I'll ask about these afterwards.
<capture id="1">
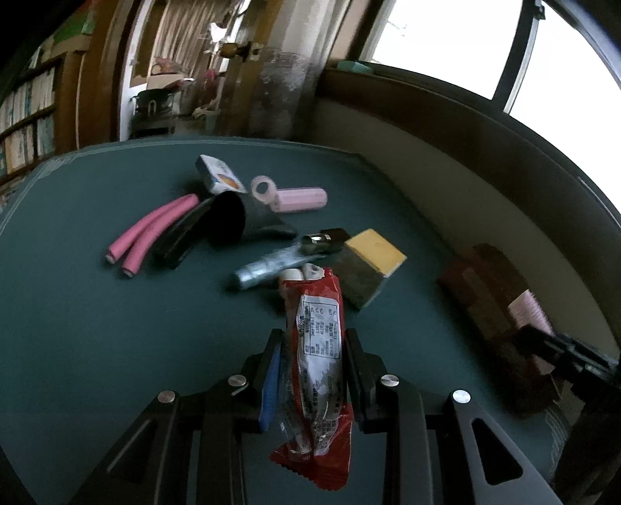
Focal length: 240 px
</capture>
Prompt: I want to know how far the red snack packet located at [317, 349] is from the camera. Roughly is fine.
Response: Approx. 100 millimeters

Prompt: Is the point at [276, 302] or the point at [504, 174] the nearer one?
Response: The point at [276, 302]

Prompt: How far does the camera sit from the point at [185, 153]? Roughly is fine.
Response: Approx. 318 millimeters

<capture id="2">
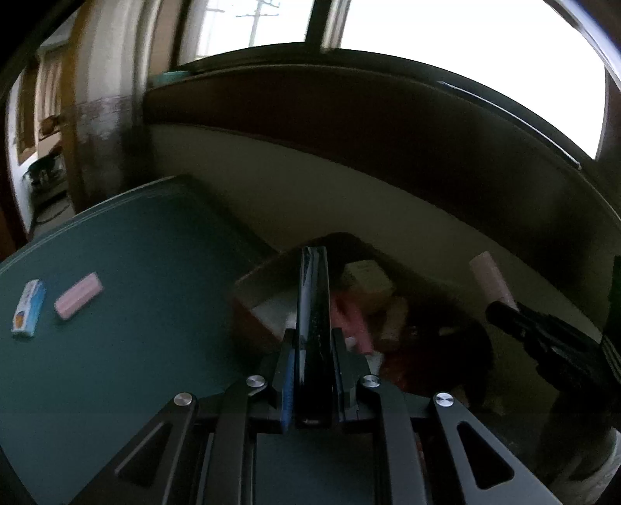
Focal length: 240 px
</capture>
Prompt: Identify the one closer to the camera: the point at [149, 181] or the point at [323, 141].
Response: The point at [323, 141]

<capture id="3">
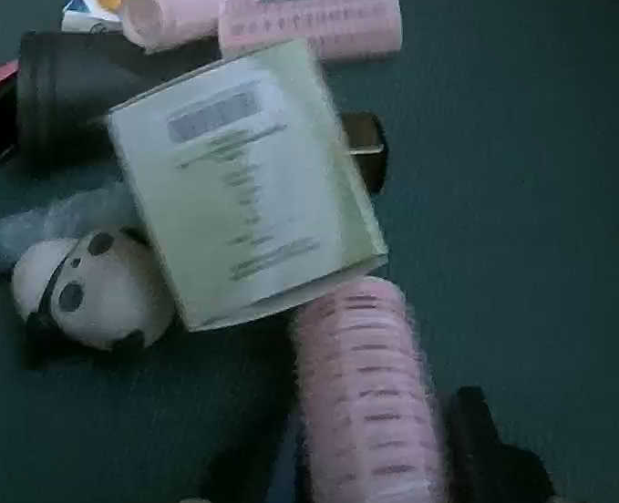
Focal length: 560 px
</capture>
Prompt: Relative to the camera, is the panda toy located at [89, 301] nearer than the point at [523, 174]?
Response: Yes

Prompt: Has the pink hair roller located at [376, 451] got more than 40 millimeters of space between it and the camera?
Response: Yes

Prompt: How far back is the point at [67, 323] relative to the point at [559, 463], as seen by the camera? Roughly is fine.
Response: Approx. 23 millimeters

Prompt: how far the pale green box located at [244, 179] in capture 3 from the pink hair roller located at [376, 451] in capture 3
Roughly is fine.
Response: Approx. 61 millimeters

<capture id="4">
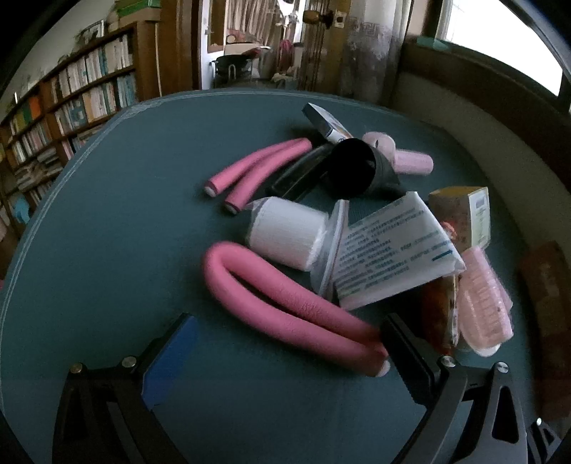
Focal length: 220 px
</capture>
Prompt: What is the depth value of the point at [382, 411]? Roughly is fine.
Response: Approx. 92 millimeters

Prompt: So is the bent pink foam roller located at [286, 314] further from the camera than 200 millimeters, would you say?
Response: No

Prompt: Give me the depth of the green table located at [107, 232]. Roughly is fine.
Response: Approx. 141 millimeters

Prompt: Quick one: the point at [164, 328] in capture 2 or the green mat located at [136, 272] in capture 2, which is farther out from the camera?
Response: The green mat located at [136, 272] in capture 2

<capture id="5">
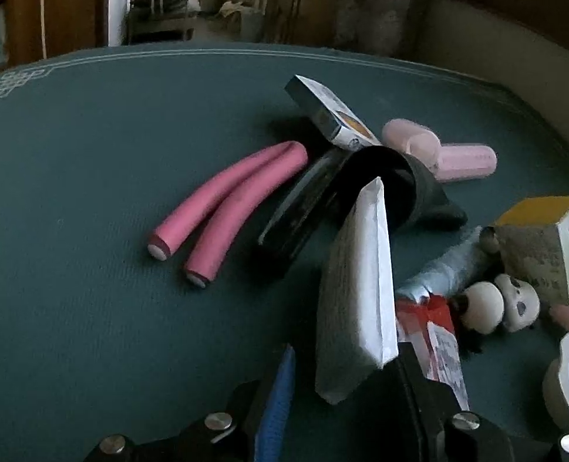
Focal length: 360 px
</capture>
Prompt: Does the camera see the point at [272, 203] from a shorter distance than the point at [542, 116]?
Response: Yes

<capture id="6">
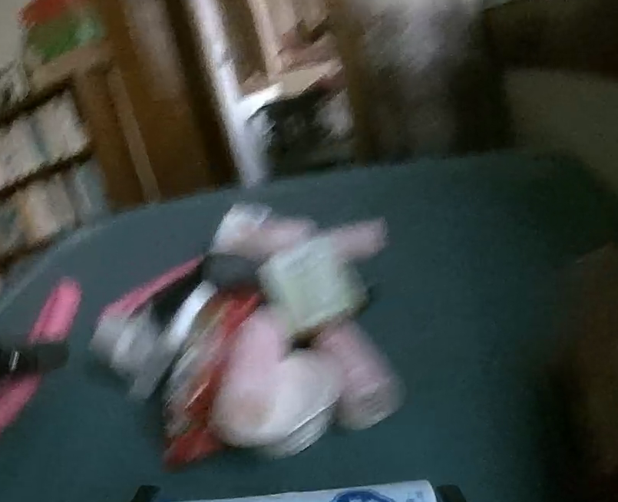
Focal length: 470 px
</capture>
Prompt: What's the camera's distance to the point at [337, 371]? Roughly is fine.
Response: Approx. 240 millimeters

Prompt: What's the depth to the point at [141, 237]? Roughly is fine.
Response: Approx. 596 millimeters

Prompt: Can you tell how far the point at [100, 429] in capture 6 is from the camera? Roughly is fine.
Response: Approx. 268 millimeters

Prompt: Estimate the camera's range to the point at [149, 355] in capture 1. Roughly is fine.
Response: Approx. 126 millimeters

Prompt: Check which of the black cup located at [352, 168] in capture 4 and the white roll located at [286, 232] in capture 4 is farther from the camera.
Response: The black cup

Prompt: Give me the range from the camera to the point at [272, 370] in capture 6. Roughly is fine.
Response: Approx. 242 millimeters

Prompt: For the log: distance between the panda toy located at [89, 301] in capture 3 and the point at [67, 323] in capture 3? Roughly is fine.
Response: Approx. 9 millimeters

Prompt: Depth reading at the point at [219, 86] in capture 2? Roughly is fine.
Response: Approx. 261 millimeters

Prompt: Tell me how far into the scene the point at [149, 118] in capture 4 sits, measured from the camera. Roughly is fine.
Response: Approx. 261 millimeters

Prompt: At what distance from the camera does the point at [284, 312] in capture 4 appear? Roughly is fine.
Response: Approx. 105 millimeters

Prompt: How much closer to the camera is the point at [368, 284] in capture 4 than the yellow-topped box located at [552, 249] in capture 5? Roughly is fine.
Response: 33 millimeters

